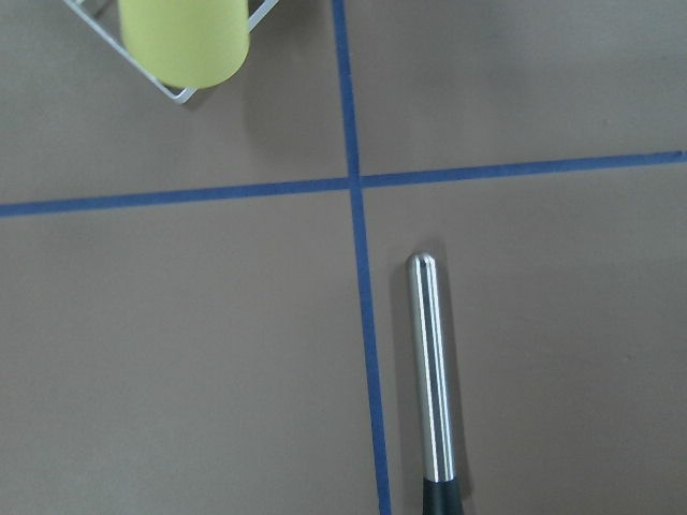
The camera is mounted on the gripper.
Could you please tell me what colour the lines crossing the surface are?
The lines are blue.

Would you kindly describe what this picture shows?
A shiny metal rod with a dark end lies on a greyish surface marked with crossing blue lines, with a yellow-green rounded object and a pale frame partly visible at the top left.

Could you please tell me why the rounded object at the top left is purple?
It's yellow-green, not purple.

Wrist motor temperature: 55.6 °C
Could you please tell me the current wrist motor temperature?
The wrist motor temperature is 55.6 °C.

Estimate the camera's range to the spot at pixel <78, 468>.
38.5 cm.

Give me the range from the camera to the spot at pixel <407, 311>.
39.4 cm.

